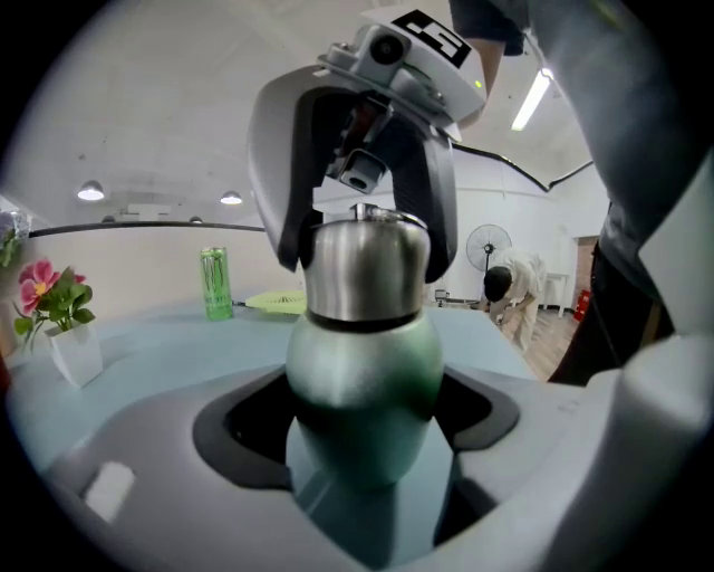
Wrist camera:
Q: Of the lid at pixel [365, 268] and the green can at pixel [215, 282], which is a longer way from the camera?
(A) the green can (B) the lid
A: (A) the green can
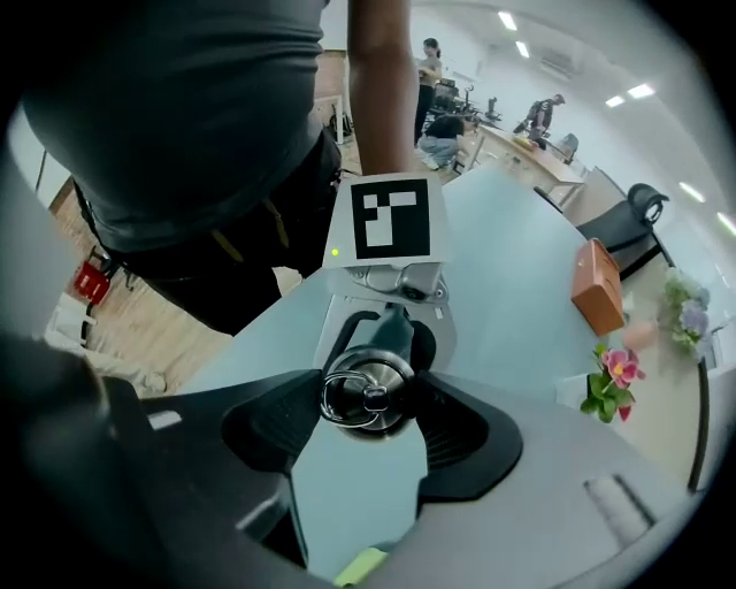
Q: Of pixel [349, 136] and pixel [428, 305], which is a longer way from the camera?
(A) pixel [349, 136] (B) pixel [428, 305]
A: (A) pixel [349, 136]
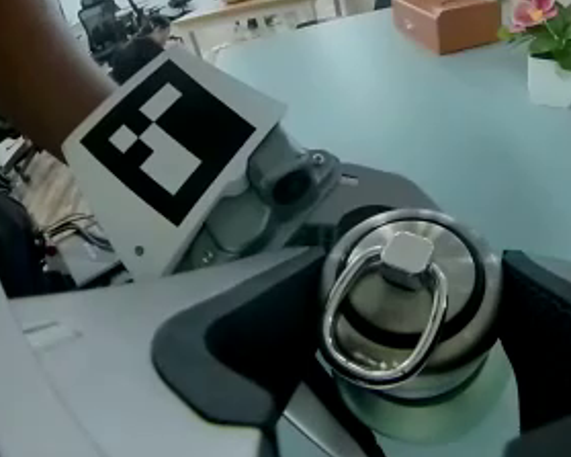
Q: Of the steel lid at pixel [400, 296] and pixel [459, 17], which is a longer way from the camera?
(A) pixel [459, 17] (B) the steel lid at pixel [400, 296]
A: (A) pixel [459, 17]
